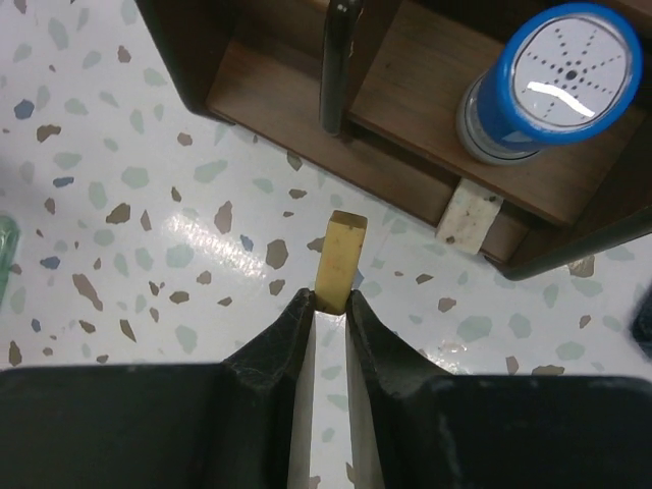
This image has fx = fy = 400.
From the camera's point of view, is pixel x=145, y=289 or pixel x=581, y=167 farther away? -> pixel x=145, y=289
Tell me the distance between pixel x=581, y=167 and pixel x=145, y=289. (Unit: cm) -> 25.7
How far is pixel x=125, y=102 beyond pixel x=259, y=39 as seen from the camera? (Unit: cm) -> 6.4
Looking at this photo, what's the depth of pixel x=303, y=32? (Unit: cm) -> 14.5
